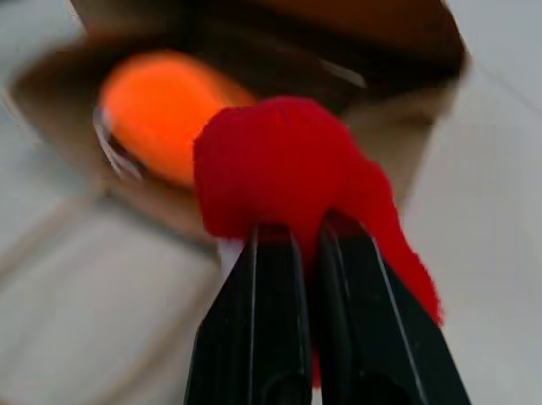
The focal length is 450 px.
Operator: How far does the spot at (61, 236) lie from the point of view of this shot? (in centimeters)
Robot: Roughly 21.9 centimeters.
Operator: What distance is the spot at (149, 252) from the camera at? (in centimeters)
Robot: The spot at (149, 252) sits about 21.6 centimeters away.
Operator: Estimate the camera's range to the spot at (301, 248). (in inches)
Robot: That's 3.4 inches.
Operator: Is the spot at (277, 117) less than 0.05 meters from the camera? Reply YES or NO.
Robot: NO
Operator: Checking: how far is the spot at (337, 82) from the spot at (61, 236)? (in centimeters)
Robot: Best guess: 19.0 centimeters.
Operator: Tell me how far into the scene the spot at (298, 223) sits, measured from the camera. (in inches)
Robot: 3.4 inches.
